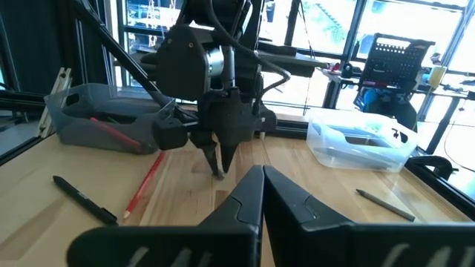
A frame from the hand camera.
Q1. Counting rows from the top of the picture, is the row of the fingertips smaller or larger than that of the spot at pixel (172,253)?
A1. smaller

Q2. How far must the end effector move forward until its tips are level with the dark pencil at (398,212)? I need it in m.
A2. 0.206

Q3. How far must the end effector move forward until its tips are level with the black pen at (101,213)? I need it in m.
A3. 0.136

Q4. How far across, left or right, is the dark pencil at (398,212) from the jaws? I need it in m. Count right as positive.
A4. +0.230

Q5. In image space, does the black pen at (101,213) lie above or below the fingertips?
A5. below

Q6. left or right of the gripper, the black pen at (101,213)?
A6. left

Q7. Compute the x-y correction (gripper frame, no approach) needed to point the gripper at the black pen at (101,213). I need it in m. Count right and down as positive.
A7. -0.178, +0.133

